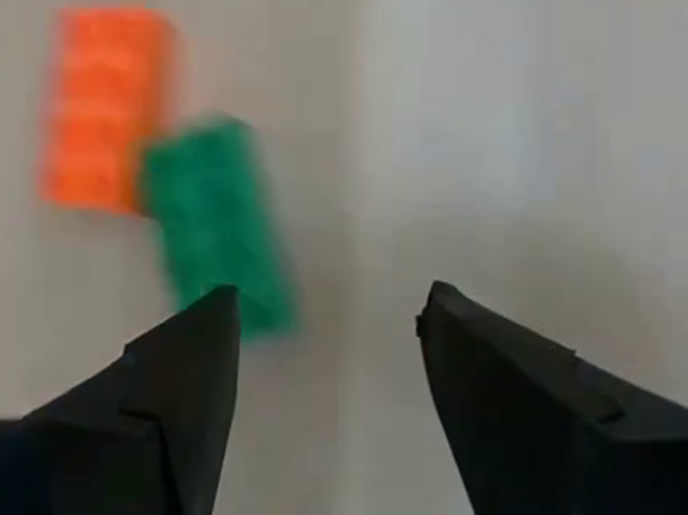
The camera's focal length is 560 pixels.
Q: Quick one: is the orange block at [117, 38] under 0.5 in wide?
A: No
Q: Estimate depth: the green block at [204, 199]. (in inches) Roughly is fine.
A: The depth is 6 in.
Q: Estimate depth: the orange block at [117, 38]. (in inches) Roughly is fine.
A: 7 in, roughly.
